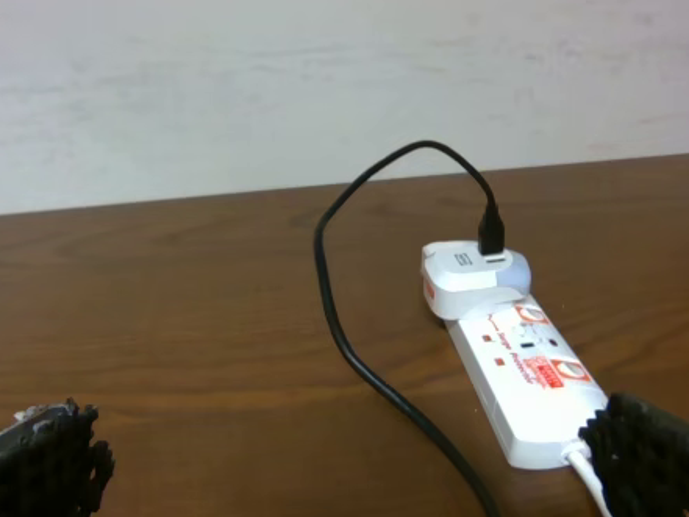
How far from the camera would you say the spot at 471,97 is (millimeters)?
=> It's roughly 592 millimeters from the lens.
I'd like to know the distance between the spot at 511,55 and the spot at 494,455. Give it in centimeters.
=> roughly 45.8 centimeters
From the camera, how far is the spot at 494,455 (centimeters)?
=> Its depth is about 27.9 centimeters.
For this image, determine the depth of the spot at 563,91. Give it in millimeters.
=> That's 600 millimeters.
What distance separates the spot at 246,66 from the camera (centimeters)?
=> Maybe 54.7 centimeters.
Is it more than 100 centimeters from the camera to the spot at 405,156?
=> No.
